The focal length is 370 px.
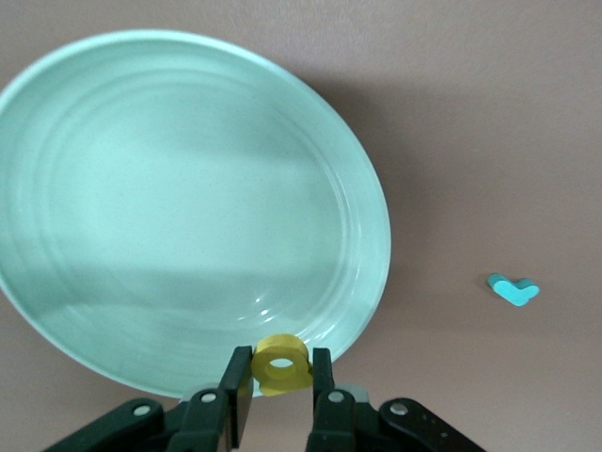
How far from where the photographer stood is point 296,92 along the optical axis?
14.9cm

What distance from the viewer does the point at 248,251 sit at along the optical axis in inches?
7.95

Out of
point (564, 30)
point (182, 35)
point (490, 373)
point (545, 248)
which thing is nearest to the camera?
point (182, 35)

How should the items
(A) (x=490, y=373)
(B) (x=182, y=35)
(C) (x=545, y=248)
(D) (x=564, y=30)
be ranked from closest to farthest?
(B) (x=182, y=35) < (D) (x=564, y=30) < (C) (x=545, y=248) < (A) (x=490, y=373)

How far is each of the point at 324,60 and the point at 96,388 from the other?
262mm

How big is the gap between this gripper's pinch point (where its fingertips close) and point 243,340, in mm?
65

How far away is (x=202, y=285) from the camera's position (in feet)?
0.69

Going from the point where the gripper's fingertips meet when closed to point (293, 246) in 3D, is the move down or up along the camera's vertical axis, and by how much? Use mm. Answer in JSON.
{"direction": "up", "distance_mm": 53}

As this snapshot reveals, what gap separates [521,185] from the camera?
18.9cm

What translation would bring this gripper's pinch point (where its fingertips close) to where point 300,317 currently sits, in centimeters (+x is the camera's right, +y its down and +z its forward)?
(0.8, -1.0, 5.2)

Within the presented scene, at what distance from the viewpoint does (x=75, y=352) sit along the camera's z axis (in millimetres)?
205

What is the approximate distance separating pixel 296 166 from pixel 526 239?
13.5cm

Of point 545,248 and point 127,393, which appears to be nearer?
point 545,248

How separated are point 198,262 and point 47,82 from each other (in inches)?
4.23

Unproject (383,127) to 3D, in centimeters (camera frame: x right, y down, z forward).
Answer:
(3.8, -5.0, 17.6)

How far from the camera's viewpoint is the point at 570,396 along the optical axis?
0.26m

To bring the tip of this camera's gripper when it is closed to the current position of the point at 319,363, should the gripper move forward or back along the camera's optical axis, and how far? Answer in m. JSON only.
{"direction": "back", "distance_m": 0.020}

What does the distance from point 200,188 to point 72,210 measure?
70mm

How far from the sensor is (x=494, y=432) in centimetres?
27.4

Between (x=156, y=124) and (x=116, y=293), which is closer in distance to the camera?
(x=156, y=124)

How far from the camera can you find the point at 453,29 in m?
0.16

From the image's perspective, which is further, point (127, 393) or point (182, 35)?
point (127, 393)

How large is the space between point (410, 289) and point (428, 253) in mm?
25

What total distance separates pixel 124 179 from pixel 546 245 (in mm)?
231

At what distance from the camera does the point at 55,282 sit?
200 mm

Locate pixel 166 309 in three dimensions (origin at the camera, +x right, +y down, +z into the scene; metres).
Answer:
(-0.083, 0.048, 0.218)

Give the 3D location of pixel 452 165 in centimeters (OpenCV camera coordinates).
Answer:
(7.5, -3.3, 18.4)
